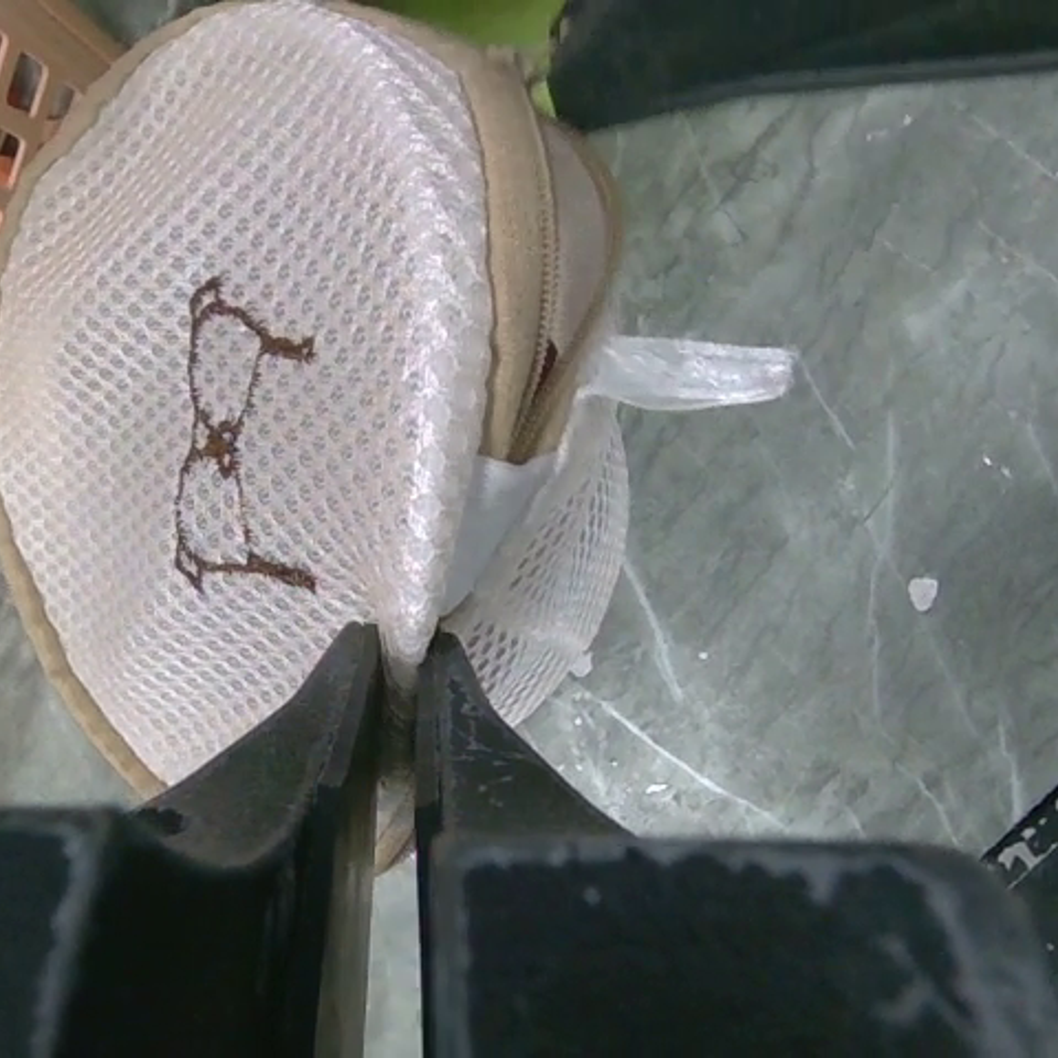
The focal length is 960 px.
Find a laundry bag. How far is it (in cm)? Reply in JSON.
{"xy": [309, 373], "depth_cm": 14.7}
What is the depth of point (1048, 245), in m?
0.277
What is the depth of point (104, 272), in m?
0.163
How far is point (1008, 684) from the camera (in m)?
0.291
